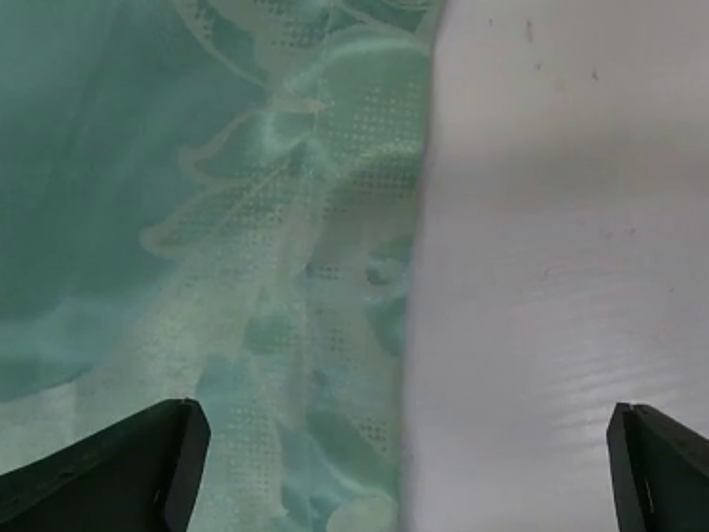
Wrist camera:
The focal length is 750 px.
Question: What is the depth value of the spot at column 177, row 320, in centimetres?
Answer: 22.2cm.

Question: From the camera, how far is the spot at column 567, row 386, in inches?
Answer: 9.0in.

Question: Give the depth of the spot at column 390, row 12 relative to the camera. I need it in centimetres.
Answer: 20.7cm.

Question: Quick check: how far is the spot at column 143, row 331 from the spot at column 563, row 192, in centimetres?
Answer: 12.9cm.

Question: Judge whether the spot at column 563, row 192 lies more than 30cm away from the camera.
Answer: No.

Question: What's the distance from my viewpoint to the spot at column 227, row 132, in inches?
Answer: 8.4in.

